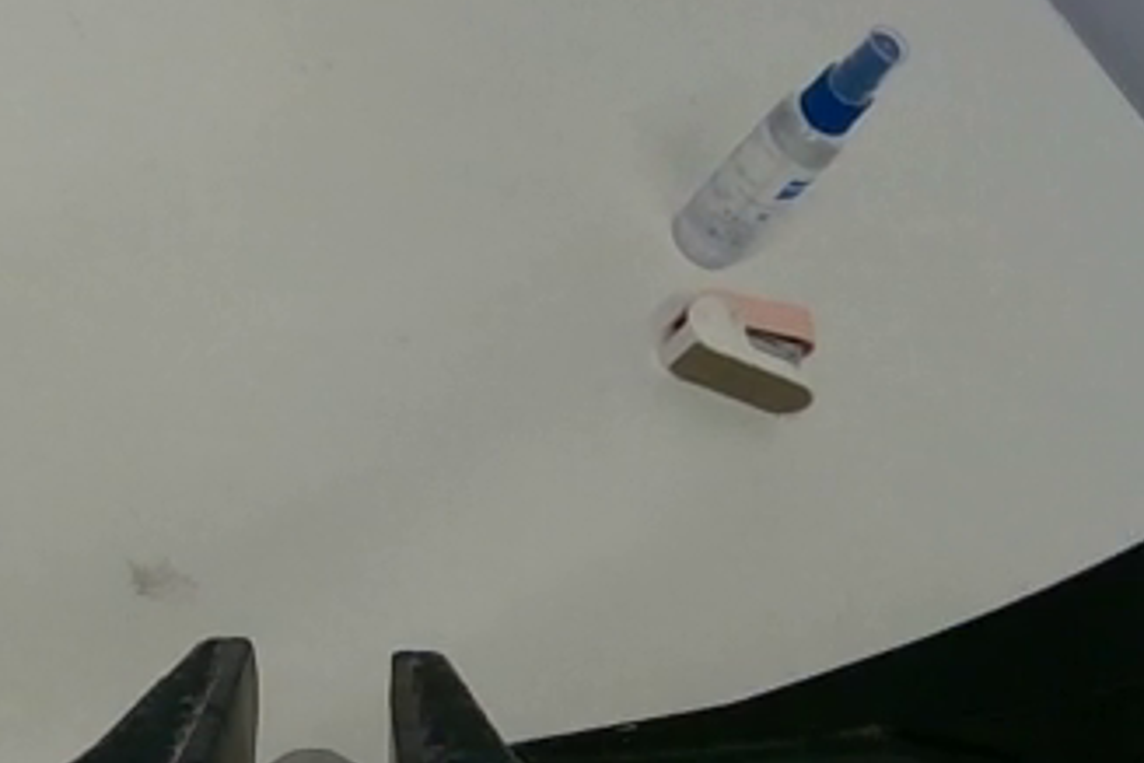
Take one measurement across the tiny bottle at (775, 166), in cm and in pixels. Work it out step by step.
Physical span ~ 12.5 cm
Edge pixels: (689, 259), (897, 37)
Span in pixels = sqrt((897 - 689)**2 + (259 - 37)**2) = 304 px
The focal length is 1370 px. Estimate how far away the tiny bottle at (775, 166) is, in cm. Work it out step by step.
Distance = focal length * physical span / span in pixels = 1370 * 12.5 / 304 = 56.3 cm
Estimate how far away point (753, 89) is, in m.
0.649
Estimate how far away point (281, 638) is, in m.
0.466
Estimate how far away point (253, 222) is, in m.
0.527
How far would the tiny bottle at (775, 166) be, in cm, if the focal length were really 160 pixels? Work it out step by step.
Distance = focal length * physical span / span in pixels = 160 * 12.5 / 304 = 6.6 cm
